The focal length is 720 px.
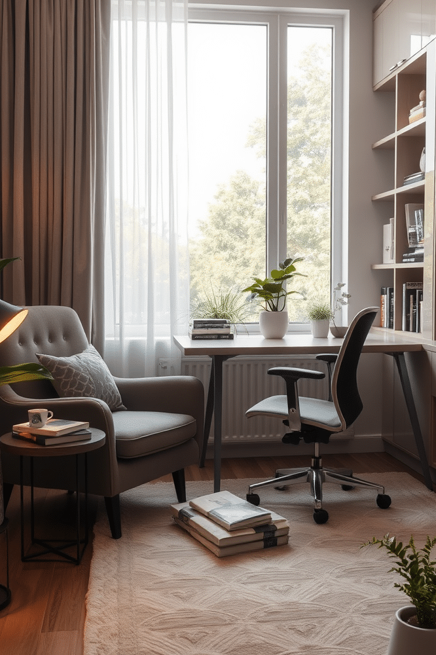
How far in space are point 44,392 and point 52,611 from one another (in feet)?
3.65

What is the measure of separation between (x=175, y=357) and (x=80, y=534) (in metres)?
1.40

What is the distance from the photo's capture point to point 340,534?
9.60 ft

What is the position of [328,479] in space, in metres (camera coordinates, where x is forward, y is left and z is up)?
(3.74, -0.58, -0.79)

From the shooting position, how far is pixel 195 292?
172 inches

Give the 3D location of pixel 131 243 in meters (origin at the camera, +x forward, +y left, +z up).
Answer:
(4.12, 0.50, 0.48)

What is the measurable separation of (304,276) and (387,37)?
146 cm

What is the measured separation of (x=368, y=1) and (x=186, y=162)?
60.1 inches

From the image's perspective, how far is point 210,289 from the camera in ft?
14.3

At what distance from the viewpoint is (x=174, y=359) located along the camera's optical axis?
417cm

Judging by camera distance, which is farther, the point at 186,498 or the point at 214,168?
the point at 214,168

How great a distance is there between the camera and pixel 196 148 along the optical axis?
4358 mm

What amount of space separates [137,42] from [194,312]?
5.22 ft

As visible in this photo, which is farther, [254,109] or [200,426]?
[254,109]

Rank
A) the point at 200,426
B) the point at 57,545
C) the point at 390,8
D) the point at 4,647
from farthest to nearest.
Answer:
the point at 390,8
the point at 200,426
the point at 57,545
the point at 4,647

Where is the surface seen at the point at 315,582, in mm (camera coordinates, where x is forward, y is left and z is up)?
(2448, -330, -866)

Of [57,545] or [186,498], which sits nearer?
[57,545]

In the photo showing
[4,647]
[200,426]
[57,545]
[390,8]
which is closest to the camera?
[4,647]

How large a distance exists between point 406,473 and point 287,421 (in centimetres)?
104

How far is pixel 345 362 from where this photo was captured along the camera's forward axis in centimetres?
310

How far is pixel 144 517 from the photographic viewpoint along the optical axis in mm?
3143

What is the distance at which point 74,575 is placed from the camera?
257 cm

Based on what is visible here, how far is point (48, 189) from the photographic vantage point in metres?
4.00
